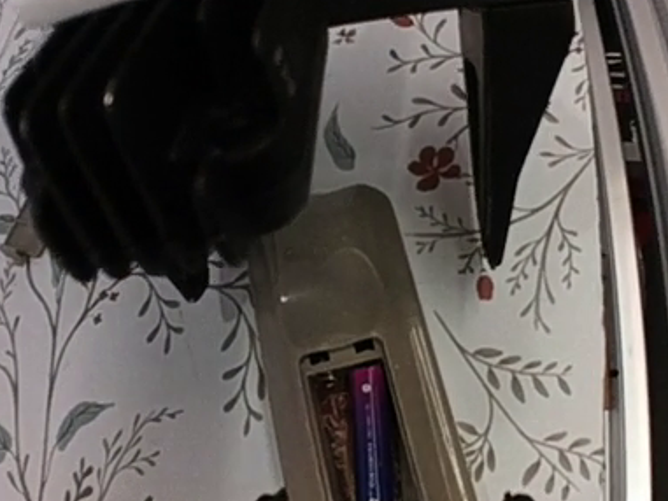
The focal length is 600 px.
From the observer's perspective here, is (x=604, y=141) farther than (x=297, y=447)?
Yes

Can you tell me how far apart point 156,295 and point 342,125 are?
0.307 ft

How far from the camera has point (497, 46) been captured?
0.396ft

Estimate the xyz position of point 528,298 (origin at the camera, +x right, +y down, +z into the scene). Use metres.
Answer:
(0.060, 0.015, 0.178)

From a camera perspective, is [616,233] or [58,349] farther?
[58,349]

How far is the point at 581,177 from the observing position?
0.19 metres

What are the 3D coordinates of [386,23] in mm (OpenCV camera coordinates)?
(22, -98, 246)

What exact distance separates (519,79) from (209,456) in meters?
0.14

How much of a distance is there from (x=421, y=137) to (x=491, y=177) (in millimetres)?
72

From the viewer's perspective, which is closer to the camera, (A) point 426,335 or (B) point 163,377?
(A) point 426,335

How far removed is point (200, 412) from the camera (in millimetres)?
186

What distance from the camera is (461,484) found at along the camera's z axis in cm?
14.1

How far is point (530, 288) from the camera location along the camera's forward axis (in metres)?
0.18

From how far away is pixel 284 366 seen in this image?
16.4 cm

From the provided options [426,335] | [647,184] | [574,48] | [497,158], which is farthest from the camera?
[574,48]

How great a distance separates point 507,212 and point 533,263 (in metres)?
0.04

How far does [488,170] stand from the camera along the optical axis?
14.6 centimetres

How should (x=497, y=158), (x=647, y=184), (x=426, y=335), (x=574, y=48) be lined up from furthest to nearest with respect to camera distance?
1. (x=574, y=48)
2. (x=647, y=184)
3. (x=426, y=335)
4. (x=497, y=158)

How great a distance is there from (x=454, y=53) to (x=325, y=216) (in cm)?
9.8

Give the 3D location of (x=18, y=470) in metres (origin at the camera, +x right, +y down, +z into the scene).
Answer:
(-0.116, 0.080, 0.189)

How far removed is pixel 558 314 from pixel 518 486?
2.12 inches

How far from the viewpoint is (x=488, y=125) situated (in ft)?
0.45

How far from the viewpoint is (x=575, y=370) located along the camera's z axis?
0.17 metres
